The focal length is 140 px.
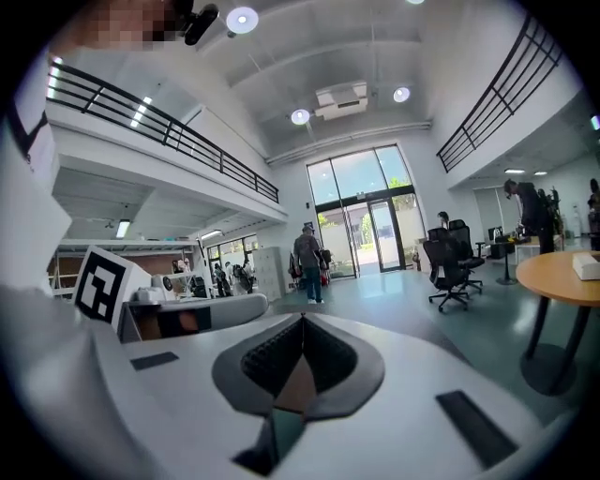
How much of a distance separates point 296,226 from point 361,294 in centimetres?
304.9

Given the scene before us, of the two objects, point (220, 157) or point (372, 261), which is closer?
point (220, 157)

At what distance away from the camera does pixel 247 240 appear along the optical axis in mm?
5706

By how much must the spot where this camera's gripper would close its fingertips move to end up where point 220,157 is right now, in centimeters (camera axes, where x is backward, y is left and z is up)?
(-242.4, 176.9, 191.8)

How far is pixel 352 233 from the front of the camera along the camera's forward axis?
184.93 inches

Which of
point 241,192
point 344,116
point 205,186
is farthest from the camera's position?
point 344,116

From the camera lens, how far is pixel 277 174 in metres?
5.19

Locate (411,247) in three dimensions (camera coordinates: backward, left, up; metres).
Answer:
(-4.027, -3.575, -0.156)

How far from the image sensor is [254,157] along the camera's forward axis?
4189 millimetres

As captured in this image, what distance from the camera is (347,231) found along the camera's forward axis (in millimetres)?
4720

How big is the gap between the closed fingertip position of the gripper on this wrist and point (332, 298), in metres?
3.34

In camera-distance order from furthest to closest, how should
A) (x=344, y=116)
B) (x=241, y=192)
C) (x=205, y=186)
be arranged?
(x=344, y=116) > (x=241, y=192) > (x=205, y=186)

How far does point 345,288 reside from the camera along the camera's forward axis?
12.262 feet

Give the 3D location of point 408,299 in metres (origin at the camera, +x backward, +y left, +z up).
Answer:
(-2.047, -1.839, -0.985)

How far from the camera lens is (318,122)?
4198 mm

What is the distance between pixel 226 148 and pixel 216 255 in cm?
497.2

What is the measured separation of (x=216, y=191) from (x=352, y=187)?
4.22m

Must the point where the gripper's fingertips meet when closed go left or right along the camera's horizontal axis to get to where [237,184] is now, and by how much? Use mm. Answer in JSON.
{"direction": "left", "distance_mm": 1385}

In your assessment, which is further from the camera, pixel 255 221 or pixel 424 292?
pixel 255 221

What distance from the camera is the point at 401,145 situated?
3810 mm

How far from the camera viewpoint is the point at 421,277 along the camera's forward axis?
2940 millimetres

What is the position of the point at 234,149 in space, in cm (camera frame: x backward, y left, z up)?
(-331.8, 190.8, 262.7)

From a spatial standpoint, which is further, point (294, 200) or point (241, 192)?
point (294, 200)

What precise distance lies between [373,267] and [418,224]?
2127 millimetres

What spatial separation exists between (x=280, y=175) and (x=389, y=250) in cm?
480.4

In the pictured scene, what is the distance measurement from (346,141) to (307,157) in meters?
1.59

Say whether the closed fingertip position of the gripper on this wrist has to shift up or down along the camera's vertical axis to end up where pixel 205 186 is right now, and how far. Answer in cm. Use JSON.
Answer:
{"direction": "up", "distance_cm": 100.5}
